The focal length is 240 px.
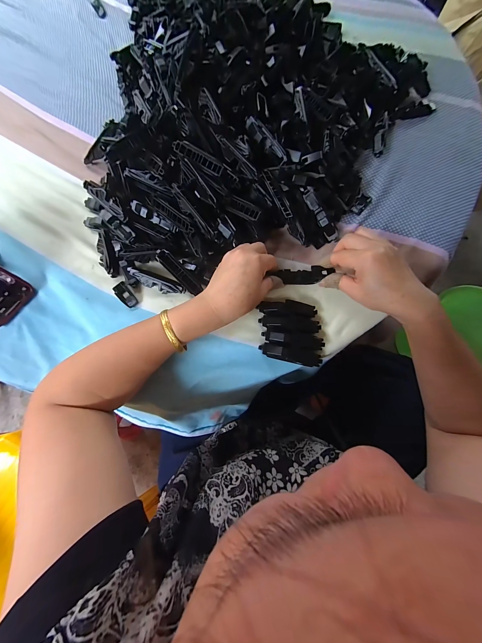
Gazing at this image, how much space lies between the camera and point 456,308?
0.927 metres

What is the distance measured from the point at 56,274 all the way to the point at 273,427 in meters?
0.438

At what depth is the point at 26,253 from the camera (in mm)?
351

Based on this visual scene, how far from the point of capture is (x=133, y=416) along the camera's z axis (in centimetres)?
37.9

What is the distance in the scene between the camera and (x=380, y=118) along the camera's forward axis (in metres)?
0.395

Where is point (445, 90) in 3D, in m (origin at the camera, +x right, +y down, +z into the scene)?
(0.378, -0.427, 0.439)

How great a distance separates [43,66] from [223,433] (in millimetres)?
803

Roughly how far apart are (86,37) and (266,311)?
68.4 cm

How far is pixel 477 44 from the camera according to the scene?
0.943 m

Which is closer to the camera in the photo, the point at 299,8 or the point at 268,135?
the point at 268,135

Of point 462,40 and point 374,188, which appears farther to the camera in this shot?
point 462,40

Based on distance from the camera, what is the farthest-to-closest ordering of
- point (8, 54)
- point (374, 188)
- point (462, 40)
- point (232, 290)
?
point (462, 40) → point (8, 54) → point (374, 188) → point (232, 290)

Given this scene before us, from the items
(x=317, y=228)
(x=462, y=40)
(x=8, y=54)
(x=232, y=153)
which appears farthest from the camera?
(x=462, y=40)

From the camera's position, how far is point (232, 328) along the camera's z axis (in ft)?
1.060

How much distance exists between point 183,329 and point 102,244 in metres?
0.197

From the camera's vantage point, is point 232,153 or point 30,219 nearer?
point 232,153

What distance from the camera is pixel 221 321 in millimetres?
270

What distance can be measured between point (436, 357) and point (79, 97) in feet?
2.374

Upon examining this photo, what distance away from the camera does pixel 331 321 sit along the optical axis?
0.328 meters

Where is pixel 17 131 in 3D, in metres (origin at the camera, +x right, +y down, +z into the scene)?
(-0.392, -0.333, 0.416)

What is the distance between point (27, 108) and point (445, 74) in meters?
0.764

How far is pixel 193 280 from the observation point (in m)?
0.325

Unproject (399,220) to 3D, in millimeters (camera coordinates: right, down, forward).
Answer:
(244, -155, 365)
